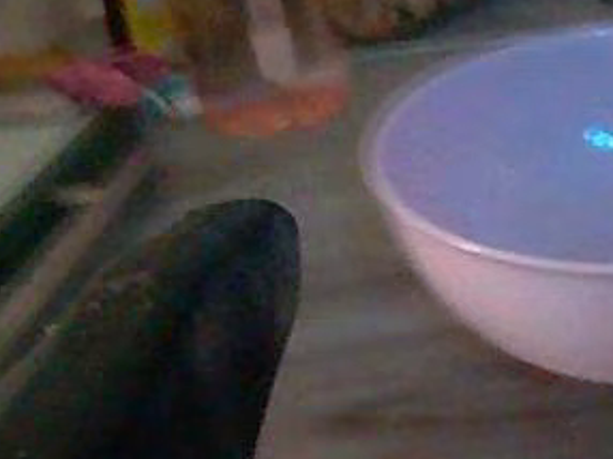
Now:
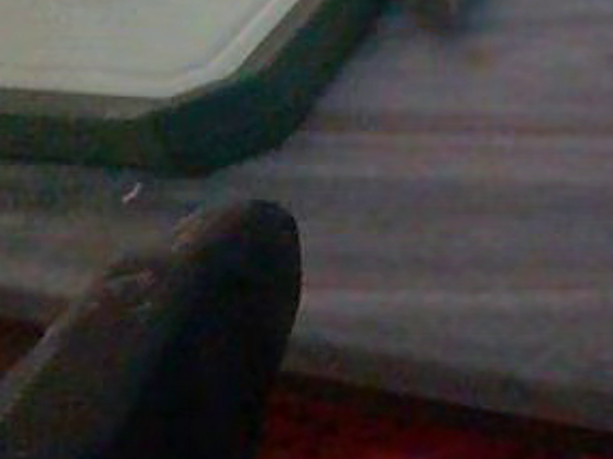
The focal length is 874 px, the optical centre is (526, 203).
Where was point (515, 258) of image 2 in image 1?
out of view
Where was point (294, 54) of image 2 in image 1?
out of view
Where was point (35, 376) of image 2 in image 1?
on the gripper
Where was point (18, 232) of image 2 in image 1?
out of view
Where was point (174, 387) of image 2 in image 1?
on the gripper
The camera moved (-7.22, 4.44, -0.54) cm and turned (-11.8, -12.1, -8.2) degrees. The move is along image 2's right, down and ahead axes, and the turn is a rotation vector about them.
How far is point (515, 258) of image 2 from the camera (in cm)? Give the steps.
Match in image 1: out of view, so can't triangulate
Depth by eye ≈ 19.3 cm
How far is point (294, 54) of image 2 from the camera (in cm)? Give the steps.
Match in image 1: out of view, so can't triangulate
Depth by eye ≈ 23.4 cm
